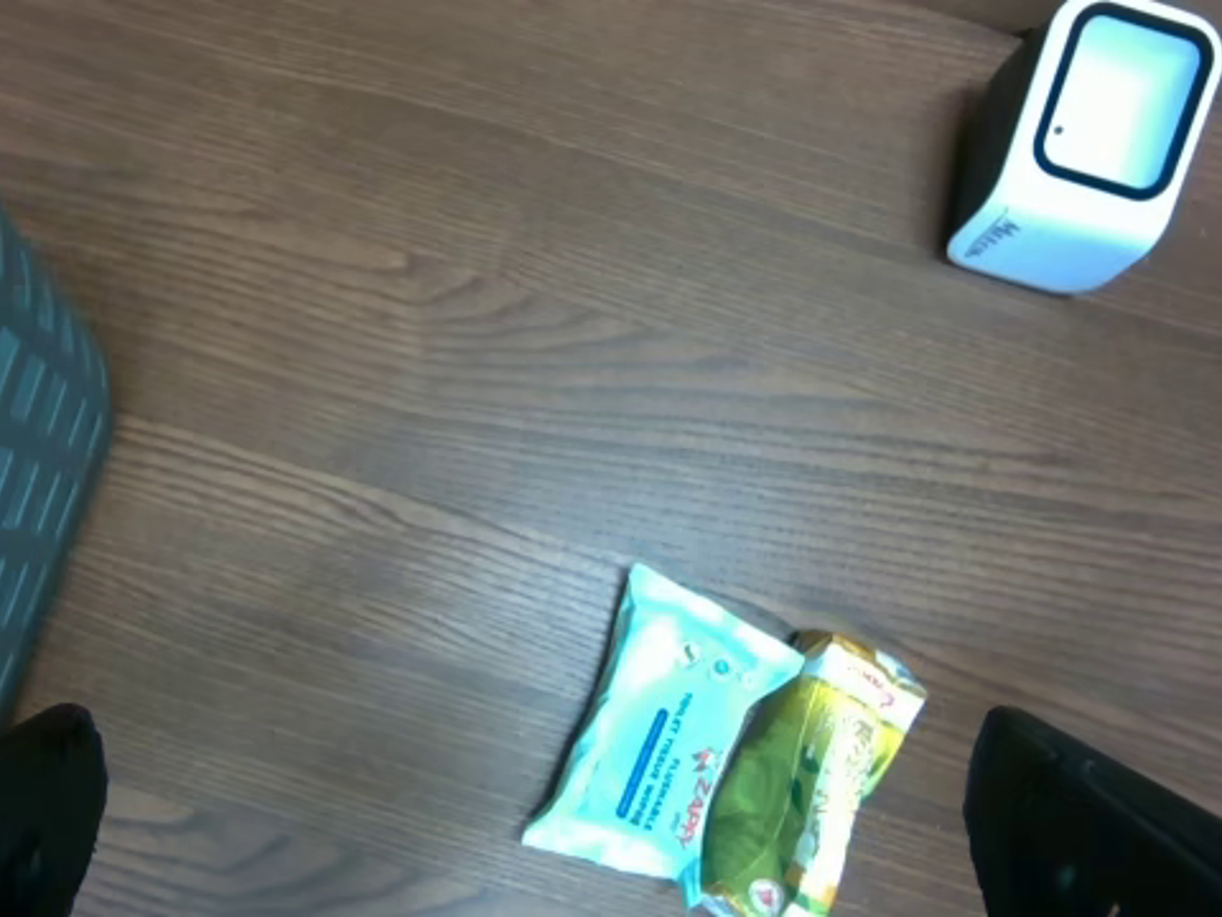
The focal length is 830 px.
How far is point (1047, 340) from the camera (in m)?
0.455
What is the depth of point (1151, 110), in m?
0.402
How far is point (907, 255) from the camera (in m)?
0.458
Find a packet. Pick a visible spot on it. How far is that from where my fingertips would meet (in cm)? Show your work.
Where the fingertips would meet: pixel (516, 754), depth ≈ 9.5 cm
Packet: pixel (691, 666), depth ≈ 37.3 cm
Ahead = object depth − fingertip depth = 37.3 − 9.5 = 27.8 cm
Right of the fingertips ≈ 7.6 cm
Down from the fingertips ≈ 5.8 cm
Straight-line distance = √(ahead² + right² + down²) = √(27.8² + 7.6² + 5.8²) = 29.4 cm
